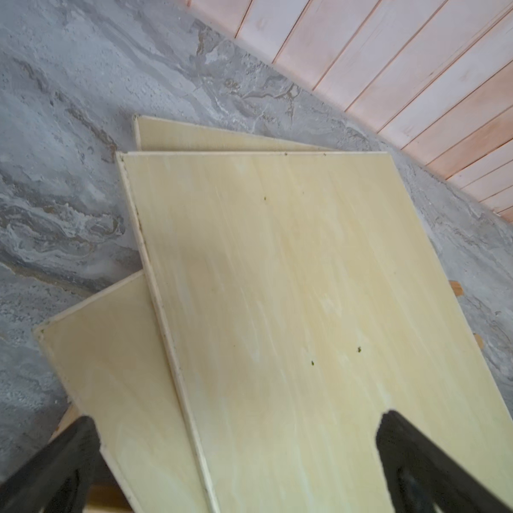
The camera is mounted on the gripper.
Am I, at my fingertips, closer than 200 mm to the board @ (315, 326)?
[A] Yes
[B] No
A
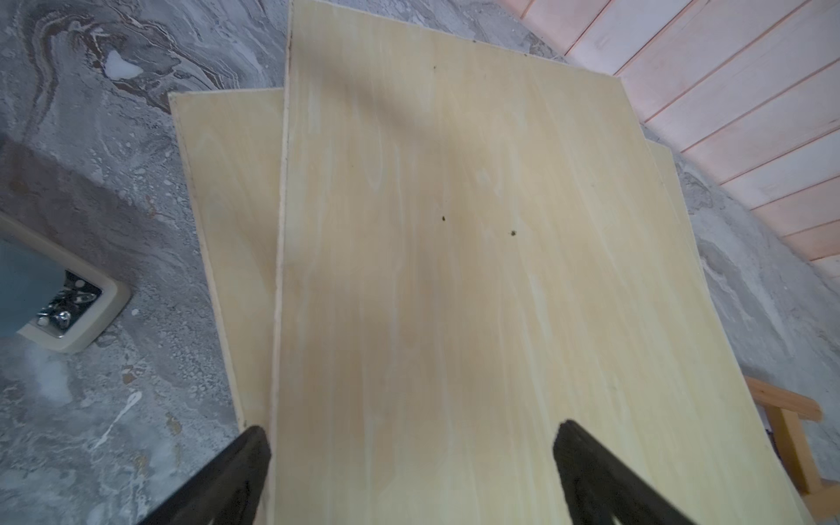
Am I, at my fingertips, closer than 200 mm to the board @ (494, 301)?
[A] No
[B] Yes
B
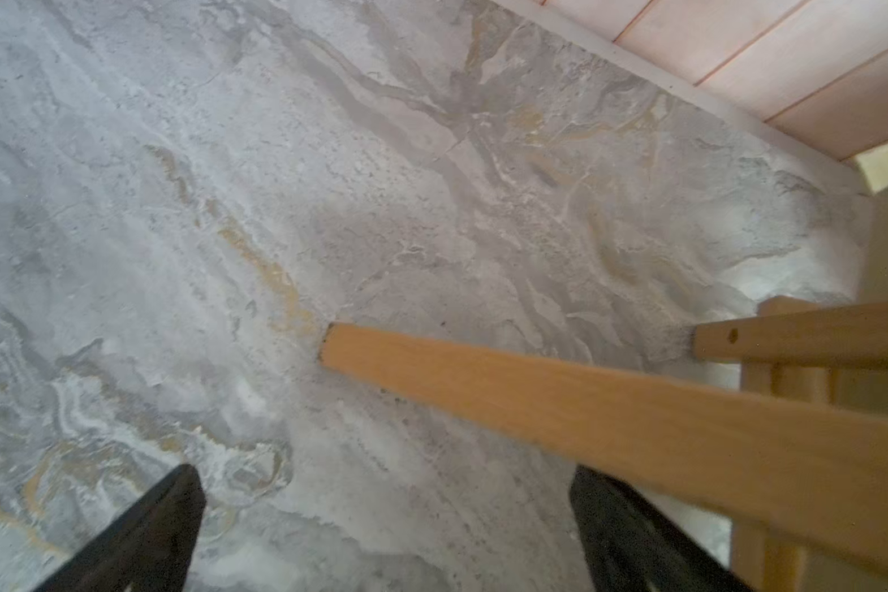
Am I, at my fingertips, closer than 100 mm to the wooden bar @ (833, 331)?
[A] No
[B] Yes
A
